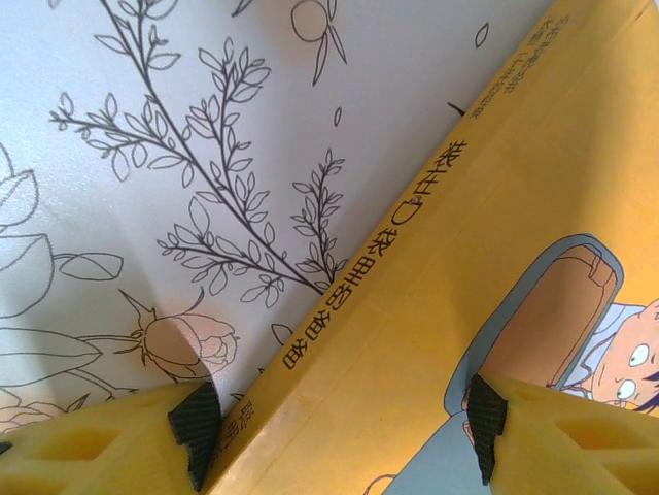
Query: What distance separates the spot at pixel <509, 164> from the camera? Answer in a sentence.
Result: The camera is separated from the spot at pixel <509, 164> by 0.078 meters.
Query: What distance separates the cover located at <463, 237> from the spot at pixel <25, 398>? Answer in a sentence.
Result: The distance from the cover located at <463, 237> to the spot at pixel <25, 398> is 0.091 meters.
Query: Given 0.18 meters, is the spot at pixel <25, 398> nearer the camera than that?
Result: Yes
Query: What distance is the cover located at <463, 237> from the camera at? Answer in a sentence.
Result: The distance between the lens and the cover located at <463, 237> is 0.080 meters.
Query: For this image, determine the depth of the spot at pixel <163, 264>. Answer in a sentence.
Result: Relative to the camera, the spot at pixel <163, 264> sits at a depth of 0.075 meters.
